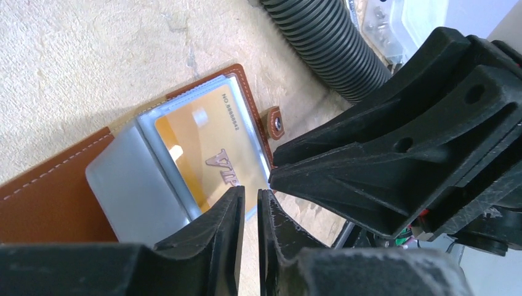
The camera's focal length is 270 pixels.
How far is it, along the gripper's heading, from the fingertips to the white plastic box at pixel x=401, y=21?

194 mm

Looking at this frame, should the TCP go left to align with the white plastic box at pixel x=401, y=21? (yes/no)

no

From the jaws, how far left or right is the card holder at pixel x=51, y=212?

left 90 mm

